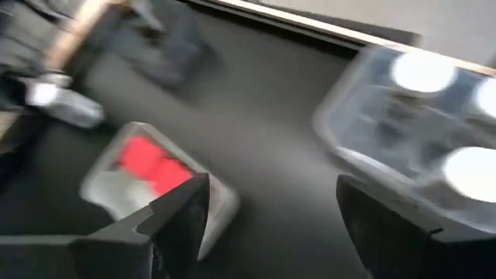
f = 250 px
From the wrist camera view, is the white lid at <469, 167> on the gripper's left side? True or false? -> False.
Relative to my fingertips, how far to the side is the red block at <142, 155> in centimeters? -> Compared with the fingertips, the red block at <142, 155> sits off to the side by 16.5 cm to the left.
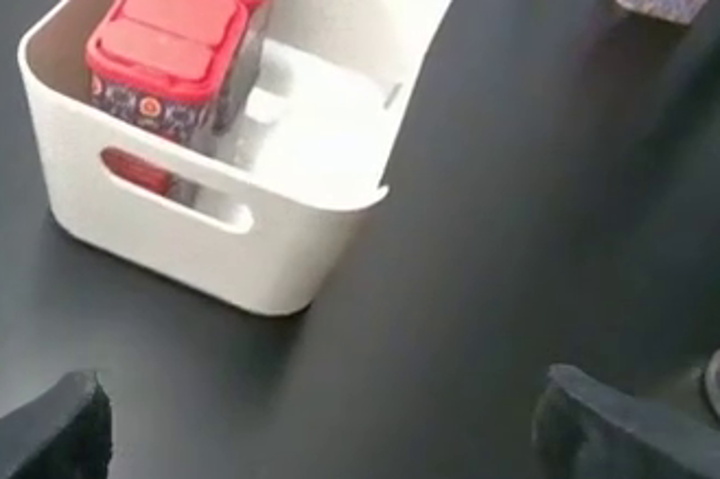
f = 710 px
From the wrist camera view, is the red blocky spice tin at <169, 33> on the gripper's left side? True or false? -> True.
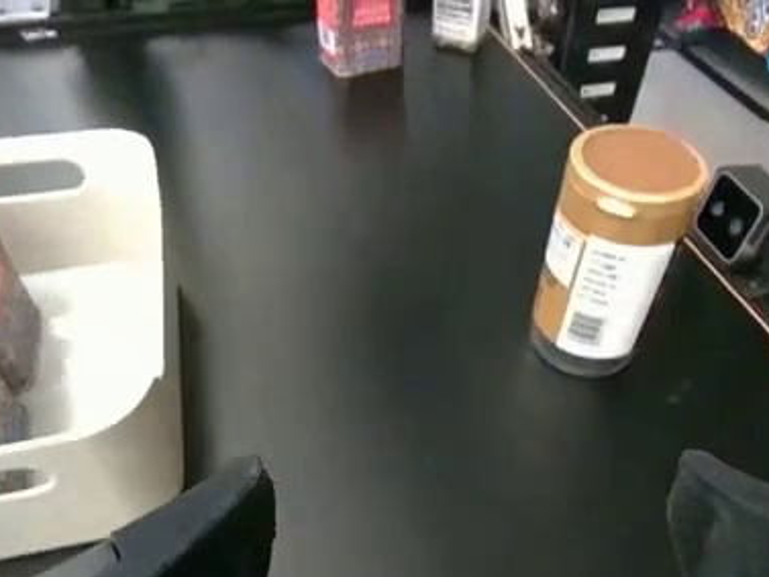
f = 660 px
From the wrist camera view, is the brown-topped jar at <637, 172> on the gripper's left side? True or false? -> False.
